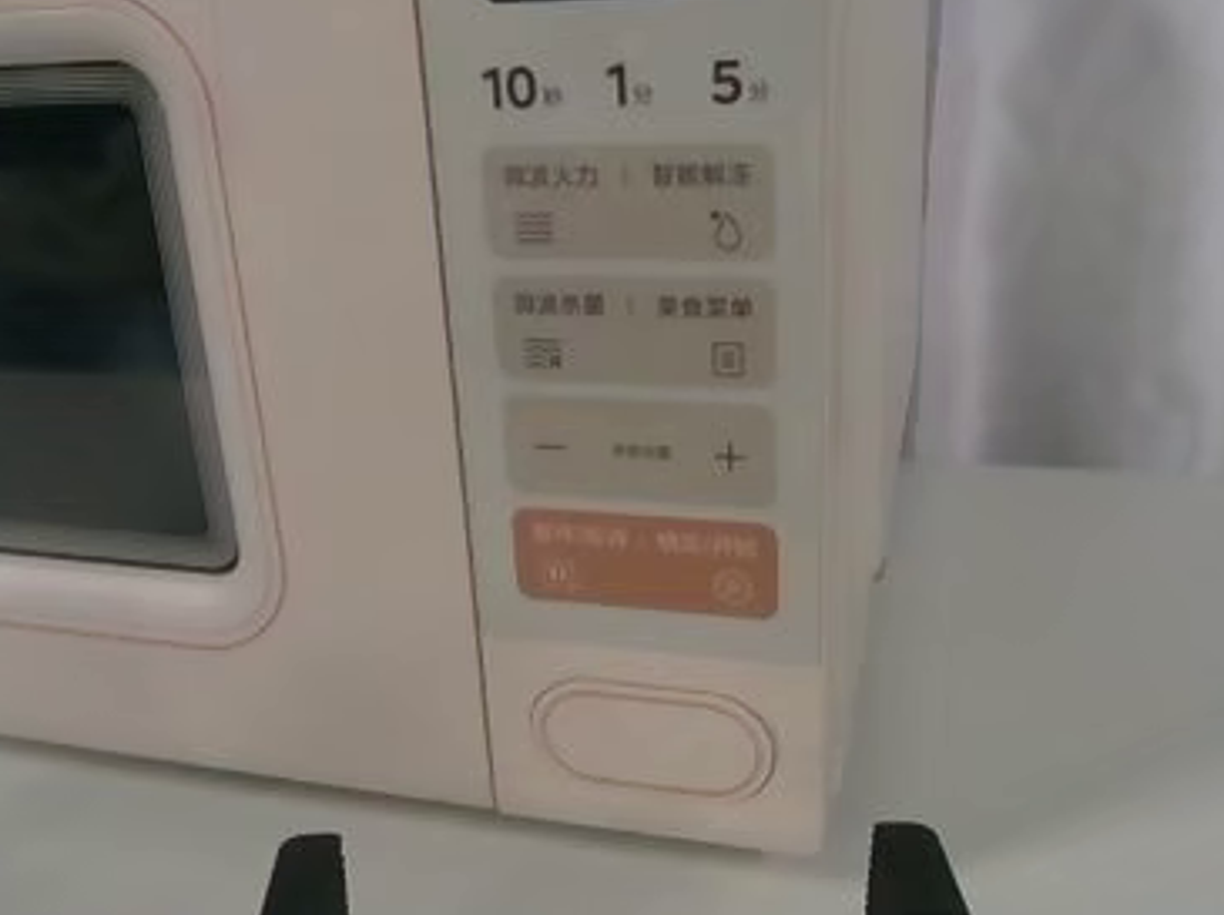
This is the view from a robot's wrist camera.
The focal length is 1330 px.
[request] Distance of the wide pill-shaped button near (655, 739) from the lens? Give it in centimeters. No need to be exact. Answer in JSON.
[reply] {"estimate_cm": 31}
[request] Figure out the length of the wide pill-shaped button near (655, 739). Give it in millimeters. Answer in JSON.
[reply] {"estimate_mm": 57}
